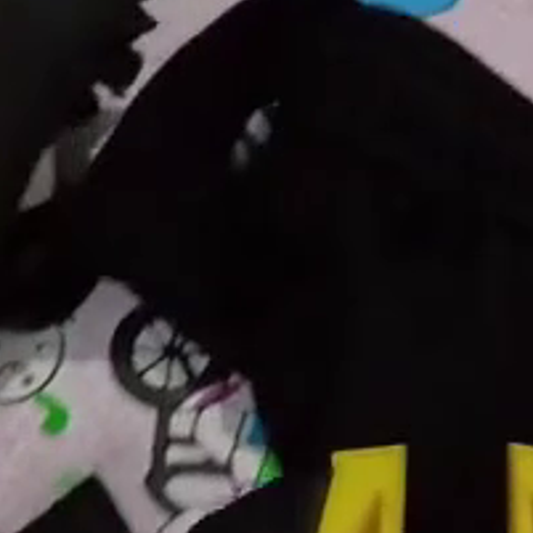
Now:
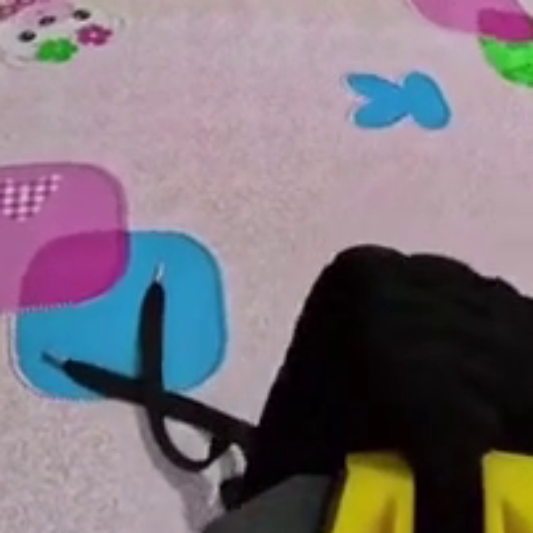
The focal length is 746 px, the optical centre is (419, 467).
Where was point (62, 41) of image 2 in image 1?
out of view
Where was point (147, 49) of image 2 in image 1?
out of view
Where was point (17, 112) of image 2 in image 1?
out of view
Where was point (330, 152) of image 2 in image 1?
out of view
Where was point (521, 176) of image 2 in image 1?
out of view
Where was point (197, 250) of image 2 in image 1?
out of view
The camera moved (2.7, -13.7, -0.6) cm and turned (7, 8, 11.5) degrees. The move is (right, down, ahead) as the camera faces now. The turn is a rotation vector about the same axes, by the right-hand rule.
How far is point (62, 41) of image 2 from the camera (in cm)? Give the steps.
In image 1: out of view, so can't triangulate
Estimated depth ≈ 43.6 cm
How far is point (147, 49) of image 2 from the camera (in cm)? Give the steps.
In image 1: out of view, so can't triangulate
Estimated depth ≈ 45.0 cm
